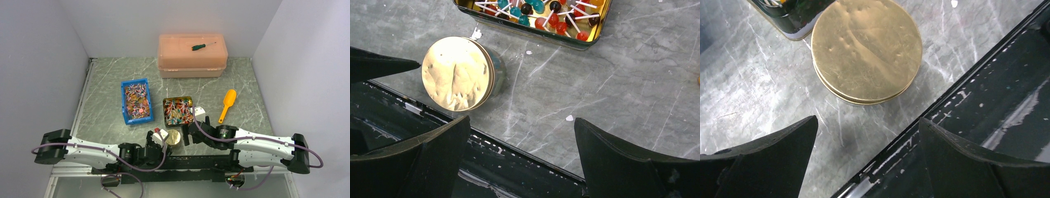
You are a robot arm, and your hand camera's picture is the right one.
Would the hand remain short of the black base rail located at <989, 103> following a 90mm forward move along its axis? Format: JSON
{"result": false}
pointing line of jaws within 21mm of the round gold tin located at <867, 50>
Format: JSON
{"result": false}
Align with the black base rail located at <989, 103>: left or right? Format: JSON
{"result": "right"}
